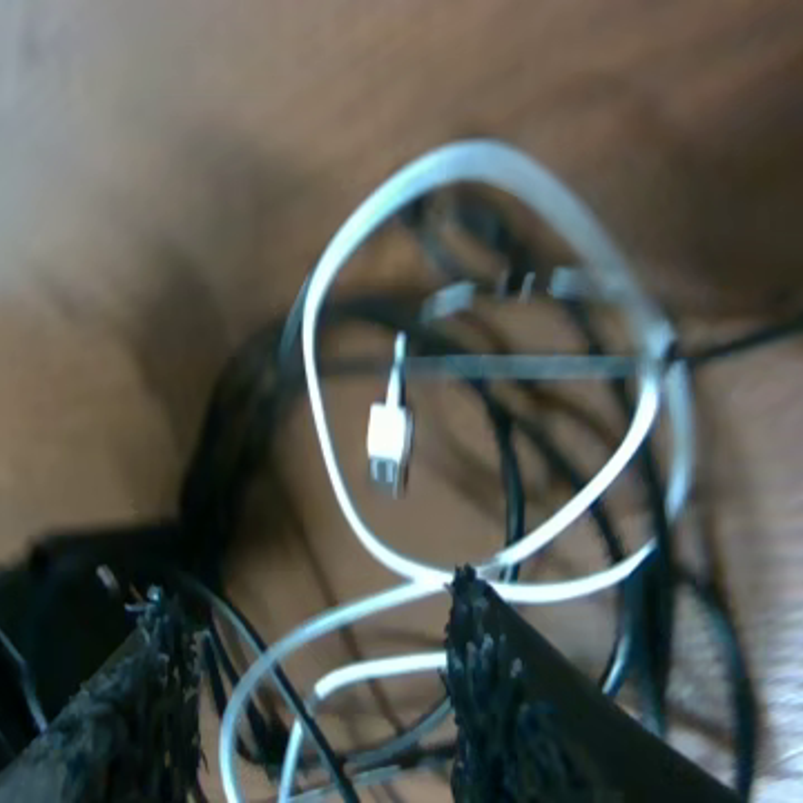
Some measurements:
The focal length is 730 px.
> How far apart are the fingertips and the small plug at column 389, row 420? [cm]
around 14.4 centimeters
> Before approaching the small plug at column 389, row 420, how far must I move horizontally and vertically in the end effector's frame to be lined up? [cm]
right by 2.9 centimeters, then down by 3.2 centimeters
